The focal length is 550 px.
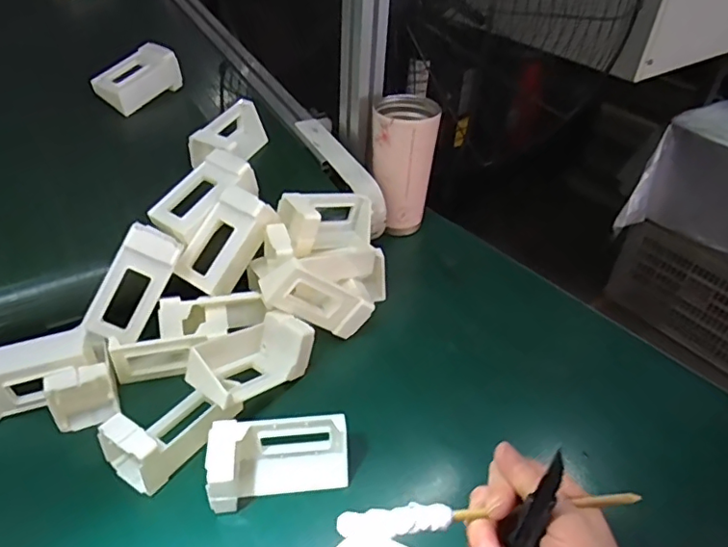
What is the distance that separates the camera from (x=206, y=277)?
0.536 meters

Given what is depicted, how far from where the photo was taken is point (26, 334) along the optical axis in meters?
0.523

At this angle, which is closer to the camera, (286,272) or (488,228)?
(286,272)

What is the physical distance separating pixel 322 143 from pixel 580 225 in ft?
6.972

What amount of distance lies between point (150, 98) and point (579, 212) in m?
2.180

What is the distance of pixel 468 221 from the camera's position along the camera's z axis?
2.736 meters

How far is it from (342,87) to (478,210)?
206.7 centimetres

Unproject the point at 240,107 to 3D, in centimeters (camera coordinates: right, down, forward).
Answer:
(-15.3, -20.6, 68.2)

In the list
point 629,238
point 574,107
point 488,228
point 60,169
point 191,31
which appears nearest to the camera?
point 60,169

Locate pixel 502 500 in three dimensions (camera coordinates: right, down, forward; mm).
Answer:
(79, 129, 314)

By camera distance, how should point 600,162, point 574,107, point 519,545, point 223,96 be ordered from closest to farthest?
point 519,545 → point 223,96 → point 574,107 → point 600,162

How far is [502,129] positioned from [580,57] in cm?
113.7

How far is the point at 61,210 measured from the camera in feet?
1.869

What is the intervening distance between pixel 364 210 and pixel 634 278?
1347 mm

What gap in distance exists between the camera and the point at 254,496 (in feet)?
1.450

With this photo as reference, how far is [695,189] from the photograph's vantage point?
1407mm

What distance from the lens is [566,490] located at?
336 millimetres

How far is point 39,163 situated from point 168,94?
0.209m

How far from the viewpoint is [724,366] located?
1.585 m

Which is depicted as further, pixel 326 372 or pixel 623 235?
pixel 623 235

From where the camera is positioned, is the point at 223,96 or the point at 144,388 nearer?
the point at 144,388

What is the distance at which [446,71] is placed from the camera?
1.663 metres

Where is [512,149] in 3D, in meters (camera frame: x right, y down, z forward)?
(0.625, -0.520, 2.318)
